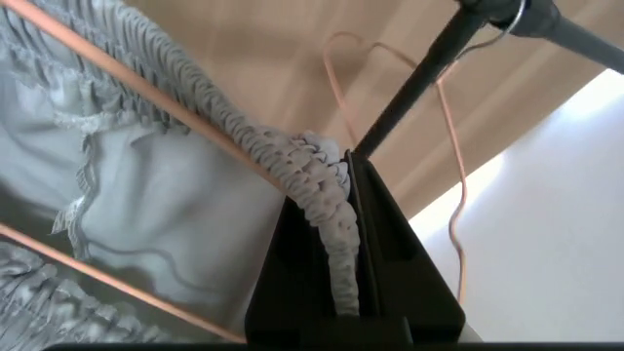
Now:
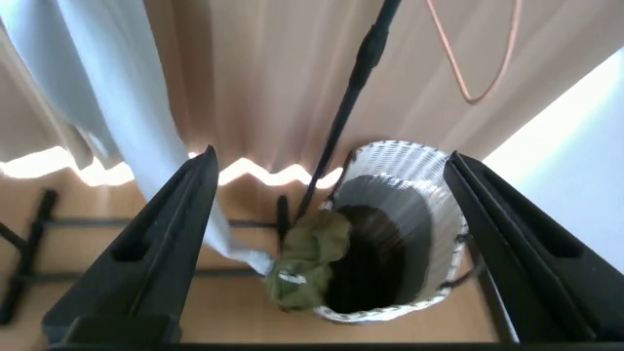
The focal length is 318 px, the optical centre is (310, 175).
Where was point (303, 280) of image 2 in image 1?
out of view
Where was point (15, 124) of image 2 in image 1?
out of view
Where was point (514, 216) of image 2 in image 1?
on the gripper
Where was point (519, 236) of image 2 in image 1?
on the gripper
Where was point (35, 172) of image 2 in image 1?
out of view
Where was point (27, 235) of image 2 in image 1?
out of view
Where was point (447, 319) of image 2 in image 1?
out of view
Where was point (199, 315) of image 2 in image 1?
out of view
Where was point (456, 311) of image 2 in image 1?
out of view
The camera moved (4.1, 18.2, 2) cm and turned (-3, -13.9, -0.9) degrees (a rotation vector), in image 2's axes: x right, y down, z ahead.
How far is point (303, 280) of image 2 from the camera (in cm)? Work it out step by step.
In image 1: out of view, so can't triangulate
Depth by eye ≈ 59.8 cm
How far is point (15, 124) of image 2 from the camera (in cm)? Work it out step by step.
In image 1: out of view, so can't triangulate
Depth by eye ≈ 79.9 cm
